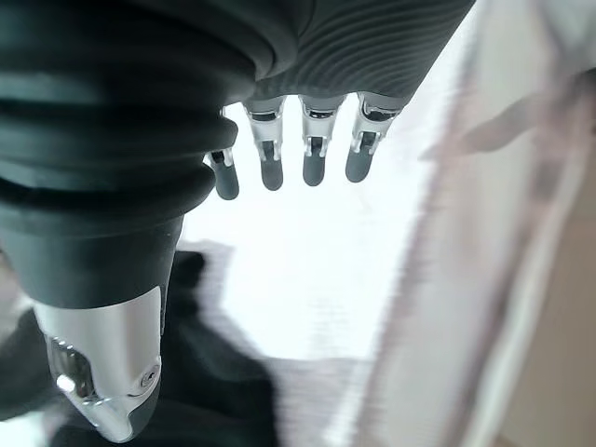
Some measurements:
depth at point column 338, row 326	10.4 in
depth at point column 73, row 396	2.7 in
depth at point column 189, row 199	2.6 in
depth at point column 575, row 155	11.3 in
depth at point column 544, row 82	11.3 in
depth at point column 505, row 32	11.2 in
